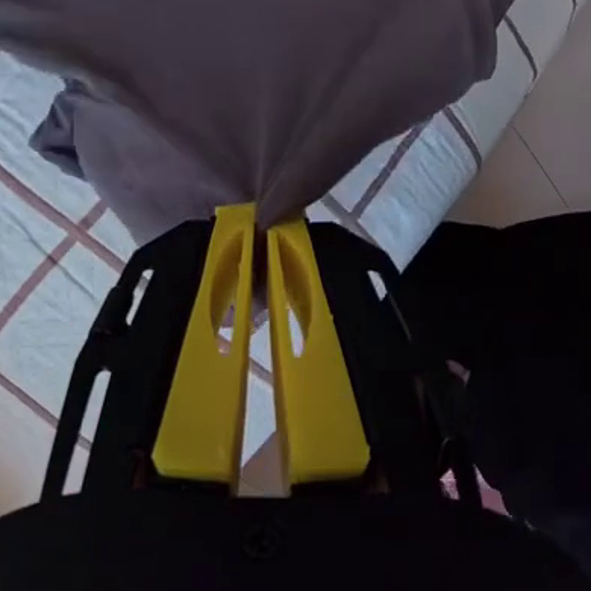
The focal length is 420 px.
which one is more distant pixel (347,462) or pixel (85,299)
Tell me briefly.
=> I think pixel (85,299).
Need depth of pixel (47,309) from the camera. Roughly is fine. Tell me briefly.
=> I'd estimate 38 centimetres.
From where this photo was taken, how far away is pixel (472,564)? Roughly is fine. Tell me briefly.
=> About 5 centimetres.
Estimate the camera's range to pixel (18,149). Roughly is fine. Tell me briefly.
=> Estimated at 33 centimetres.
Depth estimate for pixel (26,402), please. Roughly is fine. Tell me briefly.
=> Depth: 40 centimetres.
